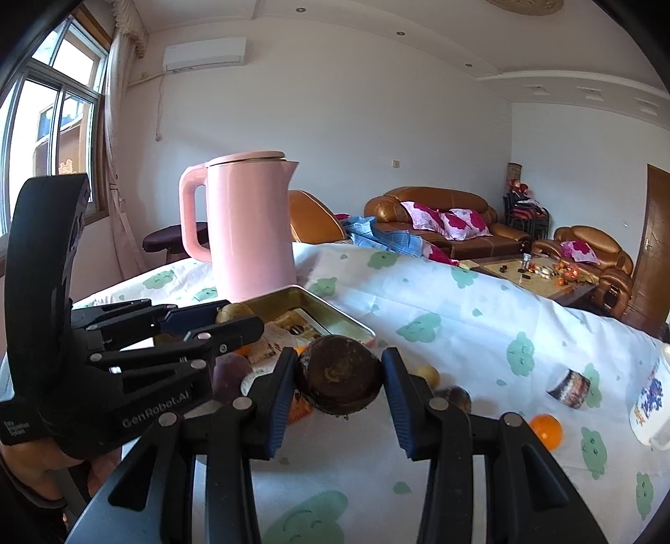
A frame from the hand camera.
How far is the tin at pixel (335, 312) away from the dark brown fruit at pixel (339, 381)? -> 18.6 centimetres
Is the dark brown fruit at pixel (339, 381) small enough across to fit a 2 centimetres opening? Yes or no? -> no
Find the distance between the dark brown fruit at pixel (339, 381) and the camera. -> 10.1 centimetres
